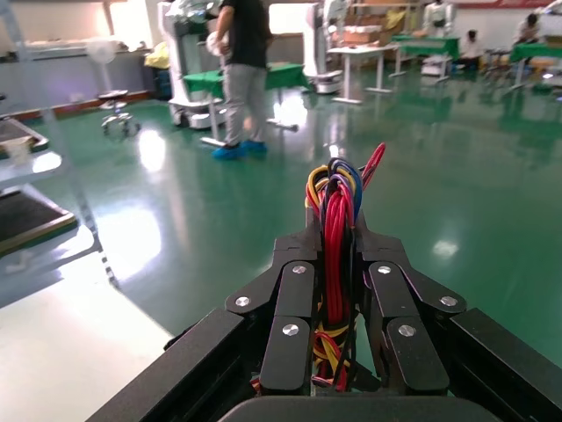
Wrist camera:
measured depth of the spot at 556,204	2.56 m
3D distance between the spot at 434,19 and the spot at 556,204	6.78 m
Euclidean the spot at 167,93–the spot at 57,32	1.58 m
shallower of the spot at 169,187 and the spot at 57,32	The spot at 169,187
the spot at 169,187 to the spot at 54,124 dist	1.75 m
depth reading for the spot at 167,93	6.15 m
